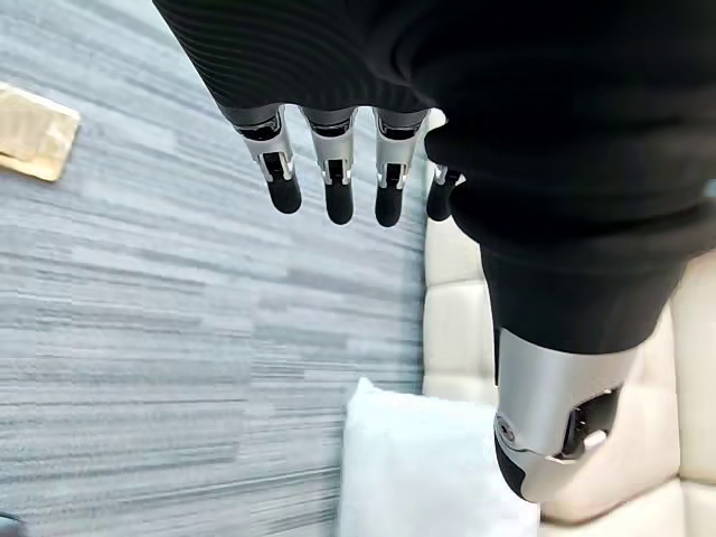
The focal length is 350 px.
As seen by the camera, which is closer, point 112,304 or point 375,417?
point 112,304

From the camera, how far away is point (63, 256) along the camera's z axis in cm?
48.7

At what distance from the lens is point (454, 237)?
0.79 metres

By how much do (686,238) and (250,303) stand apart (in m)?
0.64

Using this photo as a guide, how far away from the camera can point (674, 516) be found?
0.76 metres

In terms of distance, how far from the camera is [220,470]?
0.58 metres

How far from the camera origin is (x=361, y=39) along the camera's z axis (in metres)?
0.06

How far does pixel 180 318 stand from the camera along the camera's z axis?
0.57m

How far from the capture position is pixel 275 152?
0.463 ft

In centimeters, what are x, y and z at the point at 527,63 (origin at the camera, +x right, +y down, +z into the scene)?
(2.1, -2.9, 4.5)

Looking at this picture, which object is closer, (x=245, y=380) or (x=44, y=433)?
(x=44, y=433)

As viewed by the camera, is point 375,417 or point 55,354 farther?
point 375,417

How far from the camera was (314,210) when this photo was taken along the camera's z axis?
746 mm

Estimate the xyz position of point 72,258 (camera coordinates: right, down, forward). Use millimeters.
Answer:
(-414, -42, 493)

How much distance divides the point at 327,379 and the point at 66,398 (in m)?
0.41

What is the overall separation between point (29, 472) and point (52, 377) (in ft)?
0.39

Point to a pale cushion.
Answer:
(425,463)

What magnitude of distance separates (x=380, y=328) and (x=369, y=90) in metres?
0.76
